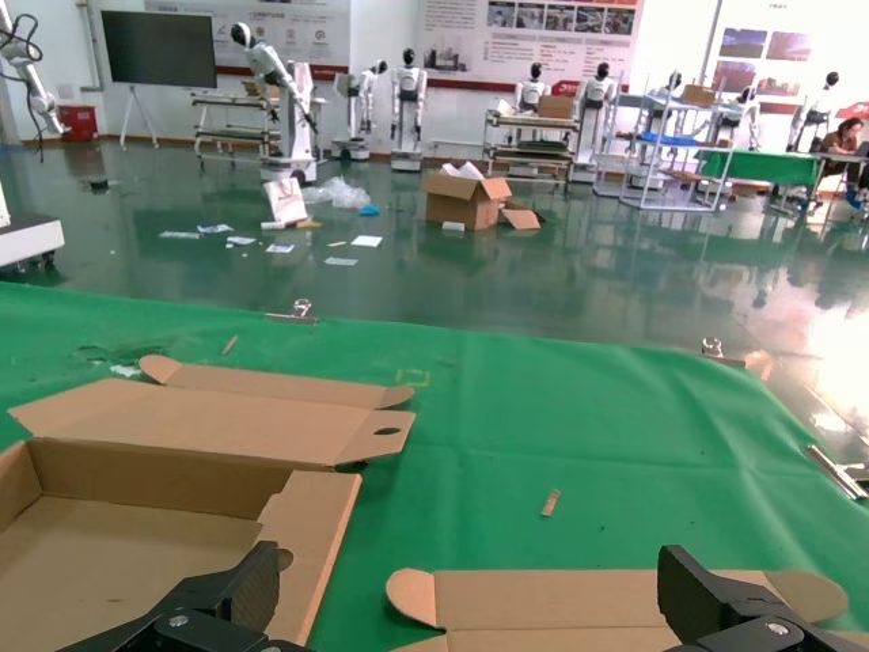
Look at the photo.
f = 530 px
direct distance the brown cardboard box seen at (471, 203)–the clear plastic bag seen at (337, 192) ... 133 cm.
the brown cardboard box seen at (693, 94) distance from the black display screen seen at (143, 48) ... 549 cm.
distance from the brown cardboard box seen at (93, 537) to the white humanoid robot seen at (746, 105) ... 603 cm.
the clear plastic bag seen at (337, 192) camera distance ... 462 cm.
